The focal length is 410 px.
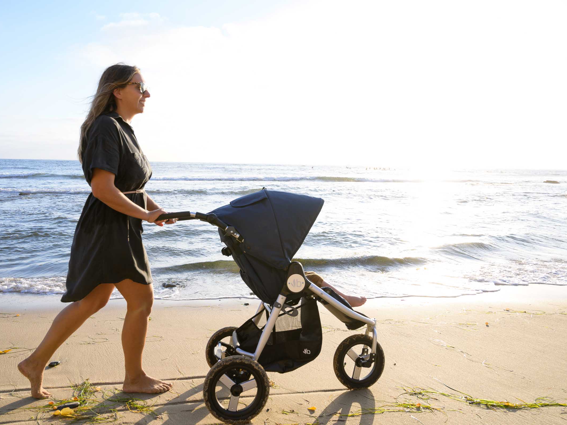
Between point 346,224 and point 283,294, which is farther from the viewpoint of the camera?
point 346,224

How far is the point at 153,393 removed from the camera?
98.0 inches

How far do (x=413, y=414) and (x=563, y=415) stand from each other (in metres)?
0.85

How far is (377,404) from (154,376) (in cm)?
148

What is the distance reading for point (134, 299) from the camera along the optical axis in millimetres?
2351

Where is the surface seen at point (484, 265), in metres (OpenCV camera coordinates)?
(3.19, 0.84, 6.56)

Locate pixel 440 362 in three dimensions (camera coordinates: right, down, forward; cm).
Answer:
(117, 112, 305)

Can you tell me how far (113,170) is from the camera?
207 cm

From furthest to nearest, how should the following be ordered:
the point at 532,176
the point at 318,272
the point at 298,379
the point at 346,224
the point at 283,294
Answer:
the point at 532,176 → the point at 346,224 → the point at 318,272 → the point at 298,379 → the point at 283,294

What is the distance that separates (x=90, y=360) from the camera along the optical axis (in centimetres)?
292

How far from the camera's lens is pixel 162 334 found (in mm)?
3487

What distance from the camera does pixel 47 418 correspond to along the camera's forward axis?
2.17 m

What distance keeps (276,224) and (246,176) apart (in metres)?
28.1

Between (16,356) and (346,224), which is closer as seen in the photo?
(16,356)

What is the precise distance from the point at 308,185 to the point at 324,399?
21604mm

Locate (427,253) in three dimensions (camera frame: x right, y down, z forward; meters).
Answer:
(2.51, 0.72, 7.16)

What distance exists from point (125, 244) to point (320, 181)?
25770 millimetres

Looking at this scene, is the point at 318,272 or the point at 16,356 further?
the point at 318,272

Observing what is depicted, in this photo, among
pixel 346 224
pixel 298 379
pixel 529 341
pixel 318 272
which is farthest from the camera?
pixel 346 224

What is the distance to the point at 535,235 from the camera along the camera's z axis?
9151 millimetres

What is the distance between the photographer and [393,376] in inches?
111

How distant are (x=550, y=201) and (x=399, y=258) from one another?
14.8 metres

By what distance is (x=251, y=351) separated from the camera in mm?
2463
